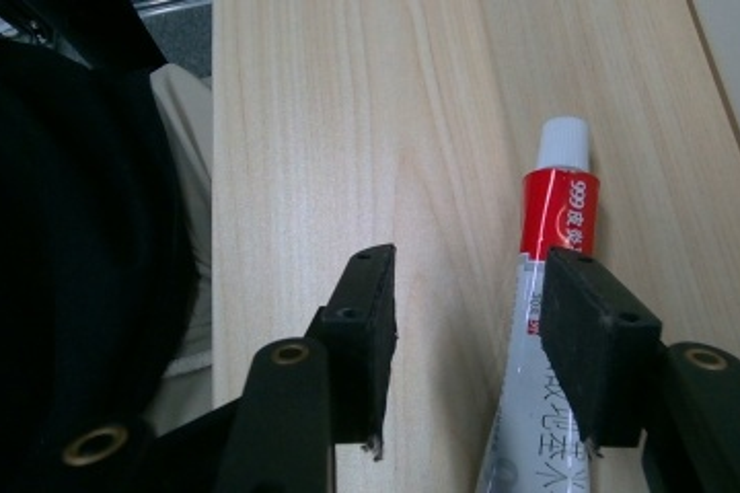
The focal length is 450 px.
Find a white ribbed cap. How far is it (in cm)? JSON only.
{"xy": [562, 136], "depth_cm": 12.7}
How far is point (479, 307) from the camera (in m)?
0.13
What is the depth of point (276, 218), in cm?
15.1
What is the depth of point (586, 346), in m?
0.07
